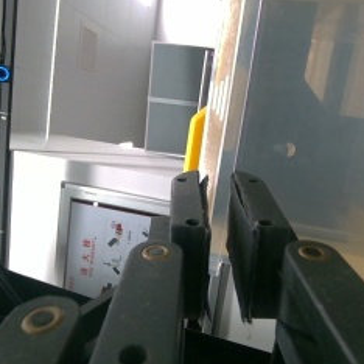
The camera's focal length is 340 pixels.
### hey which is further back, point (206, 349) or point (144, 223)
point (144, 223)

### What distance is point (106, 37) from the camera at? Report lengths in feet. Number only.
8.3

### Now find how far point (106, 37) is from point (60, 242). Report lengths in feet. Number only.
5.5

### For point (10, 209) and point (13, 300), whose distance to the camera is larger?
point (10, 209)

